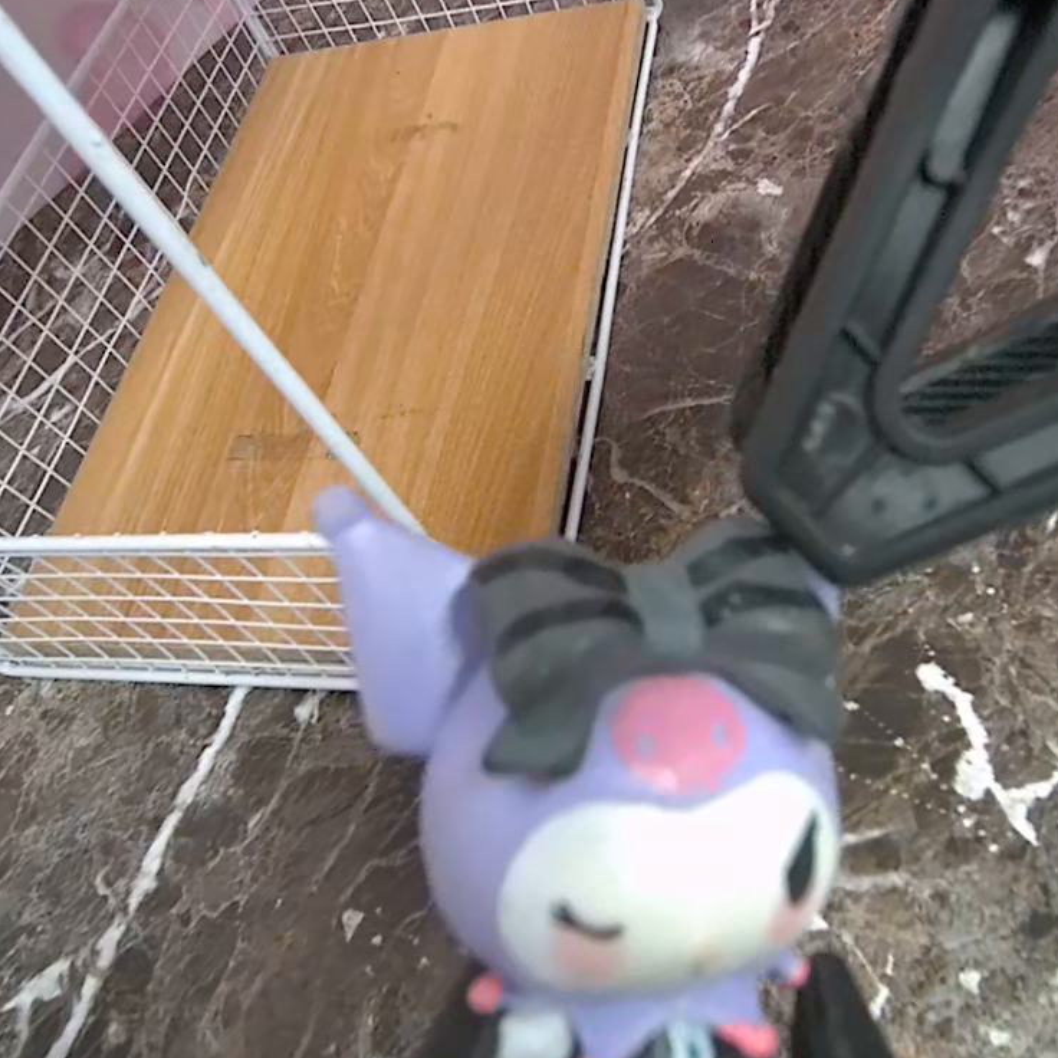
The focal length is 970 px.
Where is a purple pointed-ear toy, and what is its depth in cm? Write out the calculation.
Location: (615, 709)
Opposite edges: (442, 912), (839, 823)
Size in pixels = sqrt((839 - 442)^2 + (912 - 823)^2) = 407 px
Actual size: about 3.2 cm
Distance = focal length * actual size / size in pixels = 970 * 3.2 / 407 = 7.6 cm
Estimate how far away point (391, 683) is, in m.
0.08
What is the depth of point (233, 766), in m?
0.29
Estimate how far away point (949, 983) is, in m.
0.22
